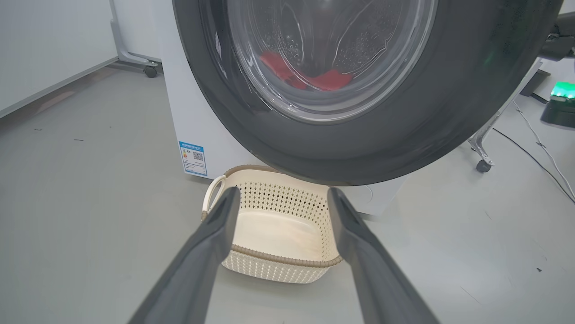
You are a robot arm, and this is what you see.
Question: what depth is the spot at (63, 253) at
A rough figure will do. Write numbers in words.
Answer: Thirty-six centimetres.

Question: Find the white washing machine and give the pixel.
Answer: (188, 113)

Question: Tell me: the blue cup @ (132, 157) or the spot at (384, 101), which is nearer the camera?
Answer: Can't see any blue cup.

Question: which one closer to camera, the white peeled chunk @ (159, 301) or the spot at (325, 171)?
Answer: White peeled chunk not found.

